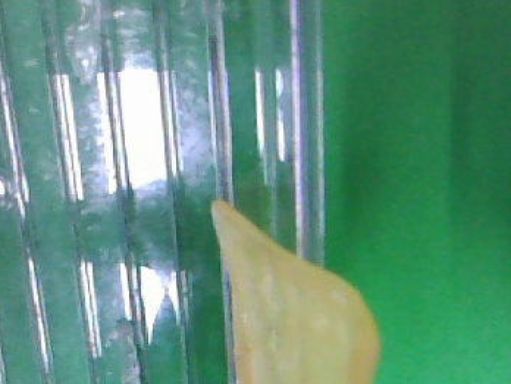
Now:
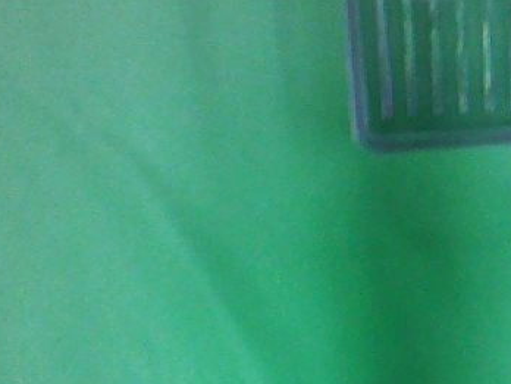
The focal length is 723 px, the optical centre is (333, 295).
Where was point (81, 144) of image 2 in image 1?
out of view
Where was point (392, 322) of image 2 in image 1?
out of view
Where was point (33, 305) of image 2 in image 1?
out of view
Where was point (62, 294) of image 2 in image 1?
out of view
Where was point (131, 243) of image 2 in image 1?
out of view
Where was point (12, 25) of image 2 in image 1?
out of view
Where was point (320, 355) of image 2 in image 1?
out of view
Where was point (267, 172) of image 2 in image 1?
out of view
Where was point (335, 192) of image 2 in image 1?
out of view
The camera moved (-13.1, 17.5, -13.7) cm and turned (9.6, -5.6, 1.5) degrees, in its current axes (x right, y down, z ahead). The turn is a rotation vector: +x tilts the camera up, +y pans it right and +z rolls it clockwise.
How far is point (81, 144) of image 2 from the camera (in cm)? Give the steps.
Match in image 1: out of view, so can't triangulate
Depth by eye ≈ 31.3 cm
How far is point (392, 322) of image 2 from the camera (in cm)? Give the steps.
Match in image 1: out of view, so can't triangulate
Depth by eye ≈ 33.1 cm
